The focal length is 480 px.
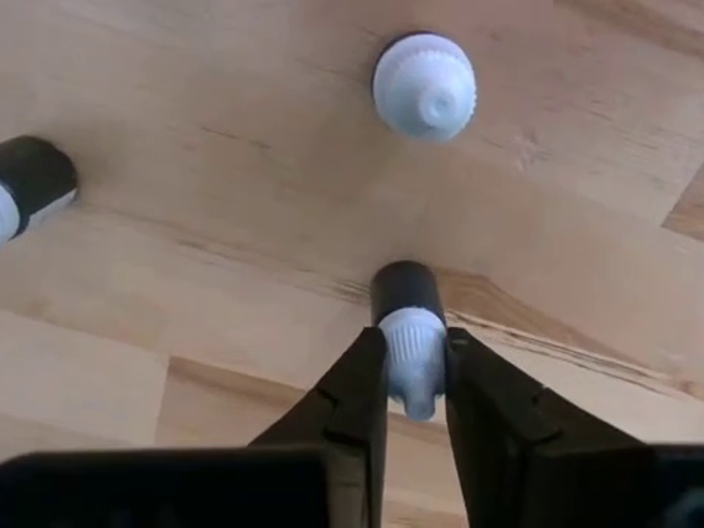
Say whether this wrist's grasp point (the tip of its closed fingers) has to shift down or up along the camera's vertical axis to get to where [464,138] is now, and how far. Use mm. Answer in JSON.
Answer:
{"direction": "up", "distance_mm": 50}

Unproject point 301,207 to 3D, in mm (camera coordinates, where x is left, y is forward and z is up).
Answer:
(13, 126, 15)

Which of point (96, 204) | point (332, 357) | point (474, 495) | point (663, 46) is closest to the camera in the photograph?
point (474, 495)

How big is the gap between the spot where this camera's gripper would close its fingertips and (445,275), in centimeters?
3.2

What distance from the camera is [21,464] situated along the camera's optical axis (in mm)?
36

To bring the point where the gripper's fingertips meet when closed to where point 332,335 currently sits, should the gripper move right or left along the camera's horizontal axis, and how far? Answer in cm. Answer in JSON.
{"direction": "left", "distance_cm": 2.1}

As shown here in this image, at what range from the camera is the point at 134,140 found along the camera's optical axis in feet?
0.392

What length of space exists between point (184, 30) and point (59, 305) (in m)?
0.089

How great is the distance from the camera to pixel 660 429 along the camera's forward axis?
15.8 cm

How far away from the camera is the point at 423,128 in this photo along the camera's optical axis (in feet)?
0.247

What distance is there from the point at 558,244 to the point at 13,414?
0.184 metres

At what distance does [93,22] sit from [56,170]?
0.035 m

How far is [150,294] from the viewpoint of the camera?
0.140 metres

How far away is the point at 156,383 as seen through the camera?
156mm

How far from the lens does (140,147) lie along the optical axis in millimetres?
120

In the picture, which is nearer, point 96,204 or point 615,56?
point 615,56

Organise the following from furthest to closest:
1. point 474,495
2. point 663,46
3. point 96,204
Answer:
point 96,204, point 663,46, point 474,495

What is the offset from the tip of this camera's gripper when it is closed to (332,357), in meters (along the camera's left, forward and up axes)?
(0.021, 0.040, -0.010)

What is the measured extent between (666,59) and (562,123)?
0.085 ft

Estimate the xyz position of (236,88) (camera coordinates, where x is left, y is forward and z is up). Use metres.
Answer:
(0.027, 0.113, 0.041)

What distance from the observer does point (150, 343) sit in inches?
5.85

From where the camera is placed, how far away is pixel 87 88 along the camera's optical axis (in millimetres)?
114

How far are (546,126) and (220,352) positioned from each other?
11.3cm

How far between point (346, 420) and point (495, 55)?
0.287 feet

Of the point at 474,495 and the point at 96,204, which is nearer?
the point at 474,495

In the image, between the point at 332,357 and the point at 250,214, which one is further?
the point at 332,357

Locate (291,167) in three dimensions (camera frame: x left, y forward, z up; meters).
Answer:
(0.015, 0.121, 0.024)
